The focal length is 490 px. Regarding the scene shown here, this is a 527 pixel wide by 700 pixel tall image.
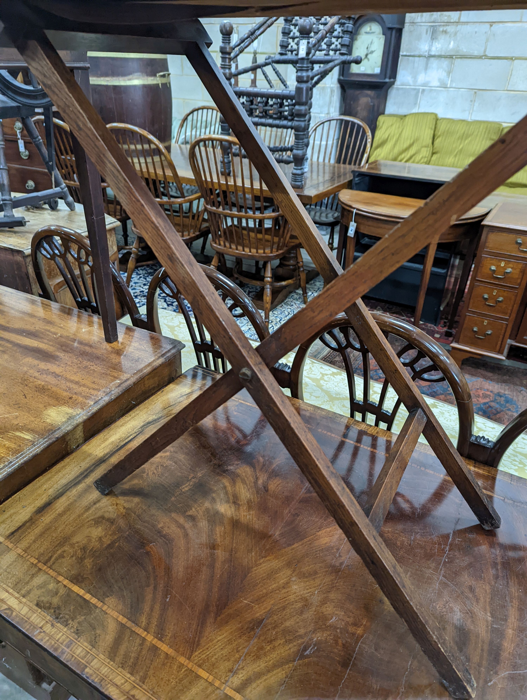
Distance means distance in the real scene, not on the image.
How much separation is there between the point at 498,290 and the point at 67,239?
1774mm

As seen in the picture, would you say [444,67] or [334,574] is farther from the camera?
[444,67]

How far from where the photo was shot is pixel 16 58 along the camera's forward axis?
1.02 m

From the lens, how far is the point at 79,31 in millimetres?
693

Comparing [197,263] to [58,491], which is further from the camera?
[58,491]

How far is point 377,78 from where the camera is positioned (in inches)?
155

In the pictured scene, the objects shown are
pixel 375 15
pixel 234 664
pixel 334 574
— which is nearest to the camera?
pixel 234 664

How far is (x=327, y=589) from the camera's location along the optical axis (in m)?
0.71

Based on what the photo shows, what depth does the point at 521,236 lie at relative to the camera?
2.04 m

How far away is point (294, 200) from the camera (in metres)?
0.82

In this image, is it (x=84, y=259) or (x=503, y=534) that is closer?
(x=503, y=534)

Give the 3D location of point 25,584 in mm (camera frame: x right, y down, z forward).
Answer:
(-338, 333, 691)

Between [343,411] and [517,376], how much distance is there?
38.2 inches

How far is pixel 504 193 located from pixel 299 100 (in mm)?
1338

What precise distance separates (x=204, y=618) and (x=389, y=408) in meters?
1.46

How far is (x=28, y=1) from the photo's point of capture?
2.05 feet

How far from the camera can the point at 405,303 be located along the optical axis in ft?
9.31

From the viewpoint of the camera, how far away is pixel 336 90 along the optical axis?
4.22m

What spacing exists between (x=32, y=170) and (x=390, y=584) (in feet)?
9.75

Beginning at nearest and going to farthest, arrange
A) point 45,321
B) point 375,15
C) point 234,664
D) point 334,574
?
point 234,664
point 334,574
point 45,321
point 375,15

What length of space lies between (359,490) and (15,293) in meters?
1.11

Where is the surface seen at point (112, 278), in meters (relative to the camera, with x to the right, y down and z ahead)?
(-0.38, -0.18, 1.21)

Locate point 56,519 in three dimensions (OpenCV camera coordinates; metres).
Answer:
(-0.34, 0.28, 0.79)
